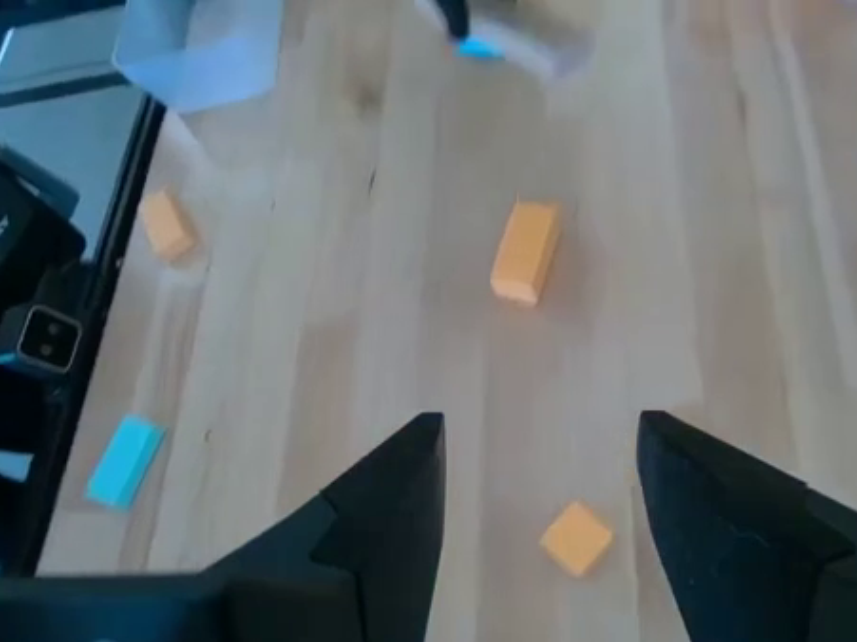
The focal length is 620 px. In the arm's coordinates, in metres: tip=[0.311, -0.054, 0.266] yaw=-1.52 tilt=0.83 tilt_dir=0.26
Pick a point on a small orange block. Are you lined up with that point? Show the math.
Small orange block: pixel (531, 236)
Where the gripper would land if lowered vertically: (613, 575)
Gap right in the picture ≈ -0.035 m
Gap up in the picture ≈ 0.213 m
Picture right, in the arm's axes = (cos(yaw), sin(yaw)) = (cos(-1.52), sin(-1.52)) = (0.051, -0.999)
Picture up, in the arm's axes = (-sin(yaw), cos(yaw)) = (0.999, 0.051)
Move = gap right × picture right + gap up × picture up = -0.035 × (0.051, -0.999) + 0.213 × (0.999, 0.051) = (0.211, 0.046) m
New position = tip + move = (0.311, -0.054) + (0.211, 0.046) = (0.522, -0.008) m
Distance to move = √(0.211² + 0.046²) = 0.216 m
Lined up (within 0.02 m)? 0.216 ≥ 0.02, so no
